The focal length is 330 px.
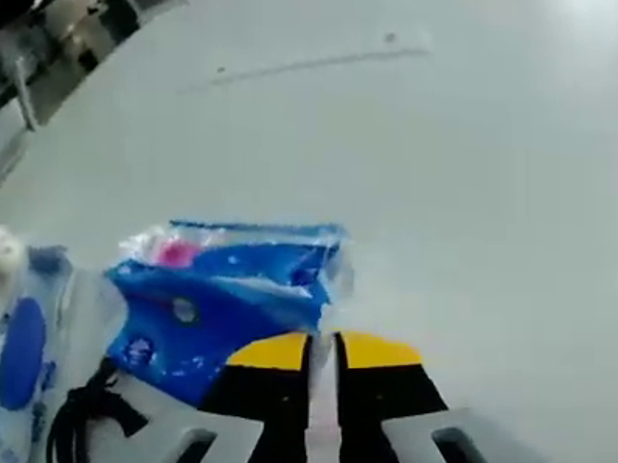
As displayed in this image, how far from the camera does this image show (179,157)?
0.32 metres

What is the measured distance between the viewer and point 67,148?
0.45 m

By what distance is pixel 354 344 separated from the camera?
96mm

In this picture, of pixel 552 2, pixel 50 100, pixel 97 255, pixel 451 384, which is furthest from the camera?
pixel 50 100

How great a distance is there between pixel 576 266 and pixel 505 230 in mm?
55

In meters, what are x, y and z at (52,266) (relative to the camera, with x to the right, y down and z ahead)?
(-0.259, 0.047, 0.259)

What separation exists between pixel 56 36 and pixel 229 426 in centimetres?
509.1

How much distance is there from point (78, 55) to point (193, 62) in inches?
170.71

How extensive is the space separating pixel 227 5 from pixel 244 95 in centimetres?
49.4

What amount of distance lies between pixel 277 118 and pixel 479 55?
226mm

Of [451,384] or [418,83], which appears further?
[418,83]

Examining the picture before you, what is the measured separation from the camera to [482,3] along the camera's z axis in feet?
1.13

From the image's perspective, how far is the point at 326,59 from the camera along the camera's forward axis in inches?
13.52

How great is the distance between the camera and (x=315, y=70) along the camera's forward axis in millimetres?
335

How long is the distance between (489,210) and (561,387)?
122 mm

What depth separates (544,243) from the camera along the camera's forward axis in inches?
6.54

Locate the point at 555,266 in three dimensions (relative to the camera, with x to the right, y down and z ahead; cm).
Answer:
(14.6, 2.7, 15.6)

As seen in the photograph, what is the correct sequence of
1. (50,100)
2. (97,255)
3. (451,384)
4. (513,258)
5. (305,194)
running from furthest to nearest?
(50,100), (97,255), (305,194), (513,258), (451,384)

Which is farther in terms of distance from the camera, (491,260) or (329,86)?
(329,86)

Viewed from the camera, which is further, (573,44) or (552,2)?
(552,2)

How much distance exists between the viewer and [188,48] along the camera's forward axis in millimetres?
515

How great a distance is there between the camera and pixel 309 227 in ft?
0.73

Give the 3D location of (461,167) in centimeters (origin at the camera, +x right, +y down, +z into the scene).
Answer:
(10.9, -4.3, 21.4)
